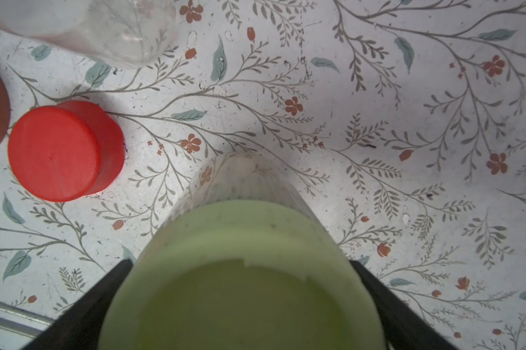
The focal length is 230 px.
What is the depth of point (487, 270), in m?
0.210
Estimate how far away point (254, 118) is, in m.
0.191
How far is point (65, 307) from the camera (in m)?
0.211
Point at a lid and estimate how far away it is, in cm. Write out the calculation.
Position in the image: (52, 145)
Edges: (11, 168), (96, 140)
Size in the image = √((96 - 11)² + (168 - 140)²) = 89 px
Real size ≈ 6.3 cm
Distance = focal length · real size / size in the image = 230 · 6.3 / 89 = 16.3 cm
